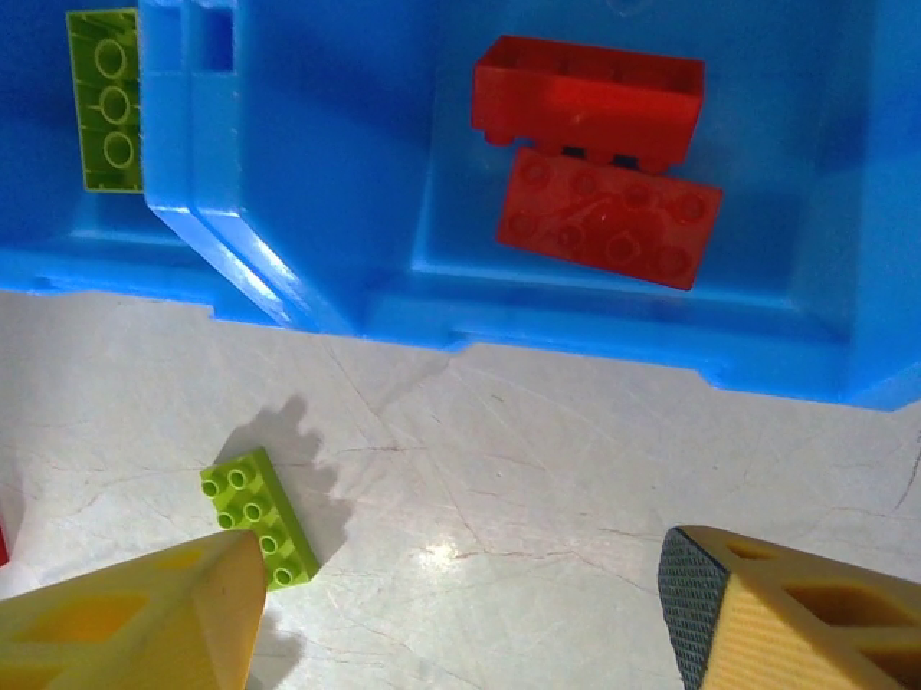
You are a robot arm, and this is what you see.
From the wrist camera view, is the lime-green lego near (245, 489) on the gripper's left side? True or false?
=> True
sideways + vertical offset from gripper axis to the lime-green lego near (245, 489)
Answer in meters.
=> Shift 0.094 m left and 0.094 m down.
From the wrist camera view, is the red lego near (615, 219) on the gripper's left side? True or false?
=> False
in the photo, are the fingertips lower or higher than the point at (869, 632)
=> In the photo, the fingertips appear higher than the point at (869, 632).
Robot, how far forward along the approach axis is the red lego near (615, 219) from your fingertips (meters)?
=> It's 0.106 m.
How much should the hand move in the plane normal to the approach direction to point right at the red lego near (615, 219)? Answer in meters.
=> The gripper should go 0.048 m right and 0.031 m up.
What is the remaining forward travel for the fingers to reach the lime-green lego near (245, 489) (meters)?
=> 0.128 m.
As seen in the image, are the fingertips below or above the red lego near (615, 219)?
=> The fingertips appear below the red lego near (615, 219) in the image.
